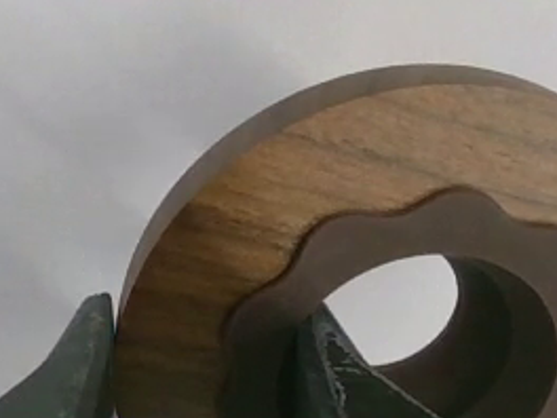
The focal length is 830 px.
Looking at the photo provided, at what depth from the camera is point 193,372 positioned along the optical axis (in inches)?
5.17

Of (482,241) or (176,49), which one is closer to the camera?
(482,241)

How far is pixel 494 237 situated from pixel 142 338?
57 mm

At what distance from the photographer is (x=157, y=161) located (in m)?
0.234

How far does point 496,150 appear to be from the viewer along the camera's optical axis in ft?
0.413

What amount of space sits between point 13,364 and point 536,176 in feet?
0.599

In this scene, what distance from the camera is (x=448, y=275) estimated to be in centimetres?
23.6

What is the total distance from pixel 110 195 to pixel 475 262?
121mm

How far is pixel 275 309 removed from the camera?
0.427ft

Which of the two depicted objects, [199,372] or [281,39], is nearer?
[199,372]

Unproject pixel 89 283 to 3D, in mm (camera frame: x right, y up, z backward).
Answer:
(-57, -22, -244)

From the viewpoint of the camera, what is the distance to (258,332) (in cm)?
12.8

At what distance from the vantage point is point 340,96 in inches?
4.87

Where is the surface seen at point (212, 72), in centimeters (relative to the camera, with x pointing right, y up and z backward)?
(-1.8, 3.7, -22.6)

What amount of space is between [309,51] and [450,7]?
1.51 inches

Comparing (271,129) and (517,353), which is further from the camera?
(517,353)

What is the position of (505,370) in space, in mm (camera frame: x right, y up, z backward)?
(41, -29, -151)

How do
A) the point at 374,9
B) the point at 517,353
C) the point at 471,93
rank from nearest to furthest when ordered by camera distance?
the point at 471,93
the point at 517,353
the point at 374,9

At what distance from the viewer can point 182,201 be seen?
125mm

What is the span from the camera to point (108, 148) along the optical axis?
9.20 inches

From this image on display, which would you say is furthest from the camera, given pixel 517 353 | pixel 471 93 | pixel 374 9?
pixel 374 9

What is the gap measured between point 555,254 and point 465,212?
0.017 m

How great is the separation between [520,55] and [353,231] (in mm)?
115
